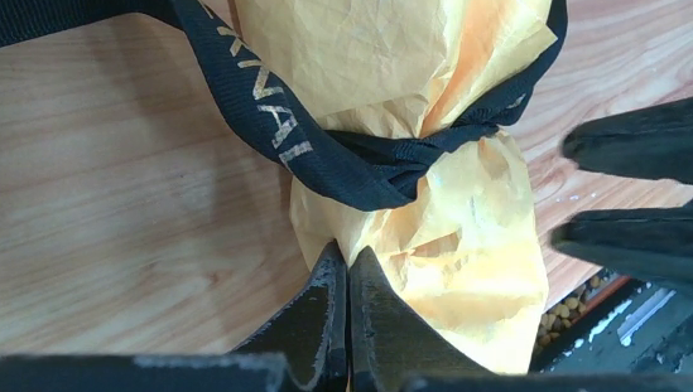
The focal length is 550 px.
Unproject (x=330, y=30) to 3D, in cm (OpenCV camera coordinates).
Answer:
(-0.3, -3.5, 11.5)

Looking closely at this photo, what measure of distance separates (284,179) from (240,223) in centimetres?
1.8

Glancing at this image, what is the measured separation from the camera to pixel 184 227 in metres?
0.14

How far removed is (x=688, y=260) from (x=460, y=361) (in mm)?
42

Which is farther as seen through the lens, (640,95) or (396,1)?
(640,95)

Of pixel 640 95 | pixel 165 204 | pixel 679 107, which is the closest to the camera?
pixel 679 107

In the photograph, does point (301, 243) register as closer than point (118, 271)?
No

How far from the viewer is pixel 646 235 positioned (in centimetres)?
9.1

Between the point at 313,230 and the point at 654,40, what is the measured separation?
0.24 m

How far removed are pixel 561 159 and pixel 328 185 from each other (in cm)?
16.2

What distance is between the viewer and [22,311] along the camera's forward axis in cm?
12.4

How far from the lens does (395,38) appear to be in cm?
11.0

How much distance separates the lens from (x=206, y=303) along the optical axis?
0.15 meters

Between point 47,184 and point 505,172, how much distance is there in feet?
0.38

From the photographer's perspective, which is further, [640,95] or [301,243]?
[640,95]

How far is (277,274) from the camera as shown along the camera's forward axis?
0.16 meters

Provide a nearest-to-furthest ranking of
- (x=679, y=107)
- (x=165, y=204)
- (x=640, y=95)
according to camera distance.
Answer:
1. (x=679, y=107)
2. (x=165, y=204)
3. (x=640, y=95)

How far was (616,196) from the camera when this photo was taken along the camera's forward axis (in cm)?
27.0

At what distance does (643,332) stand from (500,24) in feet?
0.84

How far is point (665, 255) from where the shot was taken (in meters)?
0.09

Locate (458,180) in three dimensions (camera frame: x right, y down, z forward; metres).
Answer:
(0.028, -0.004, 0.137)

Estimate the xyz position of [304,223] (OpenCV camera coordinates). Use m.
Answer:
(-0.011, 0.008, 0.150)

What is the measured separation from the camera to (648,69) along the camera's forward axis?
0.918 ft
